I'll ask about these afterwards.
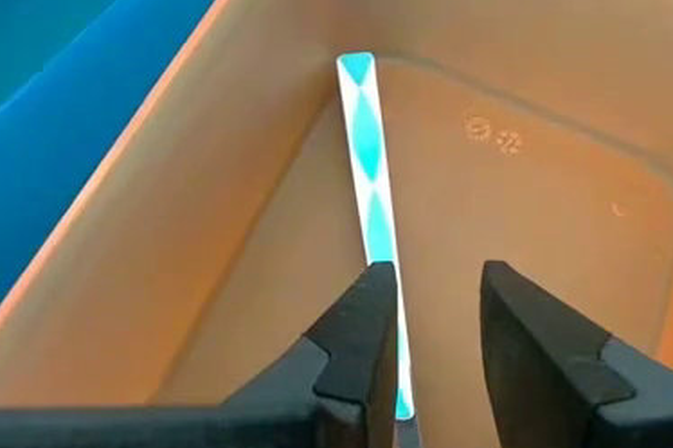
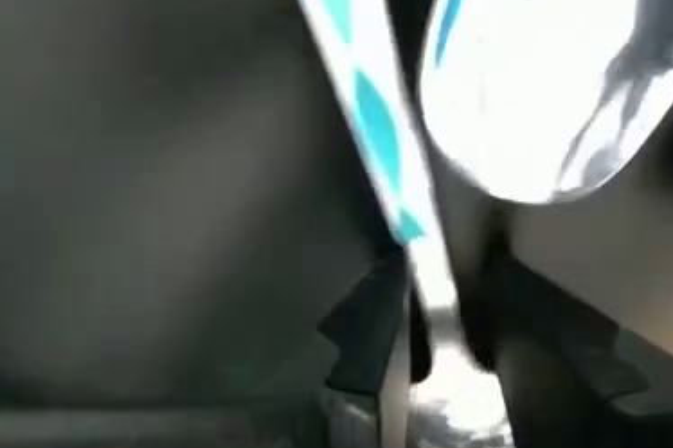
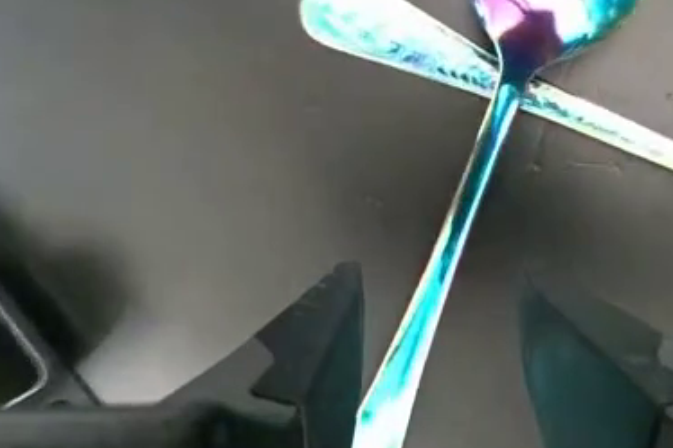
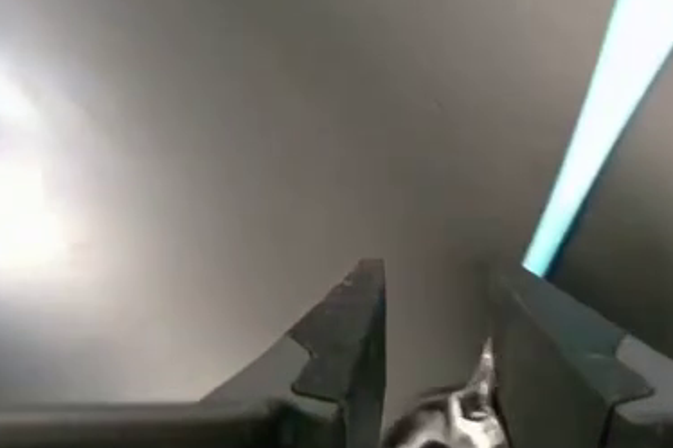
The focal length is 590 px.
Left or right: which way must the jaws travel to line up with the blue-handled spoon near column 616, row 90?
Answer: The side of the gripper that the blue-handled spoon near column 616, row 90 is on is the right.
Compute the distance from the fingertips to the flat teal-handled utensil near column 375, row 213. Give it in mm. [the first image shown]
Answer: The separation between the fingertips and the flat teal-handled utensil near column 375, row 213 measures 49 mm.
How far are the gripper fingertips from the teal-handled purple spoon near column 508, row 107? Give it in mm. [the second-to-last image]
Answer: The separation between the fingertips and the teal-handled purple spoon near column 508, row 107 measures 66 mm.
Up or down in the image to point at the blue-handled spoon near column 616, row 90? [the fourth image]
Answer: To point straight at the blue-handled spoon near column 616, row 90, the robot's hand shifts in its camera picture up.
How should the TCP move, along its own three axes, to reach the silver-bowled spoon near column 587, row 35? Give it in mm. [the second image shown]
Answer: To bring the fingertips to the silver-bowled spoon near column 587, row 35, the gripper must move 16 mm to the right, 48 mm up and 14 mm back.
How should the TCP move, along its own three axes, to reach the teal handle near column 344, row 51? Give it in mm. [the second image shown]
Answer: In the tool frame, the teal handle near column 344, row 51 is offset from the fingertips by 17 mm to the left, 45 mm up and 7 mm back.
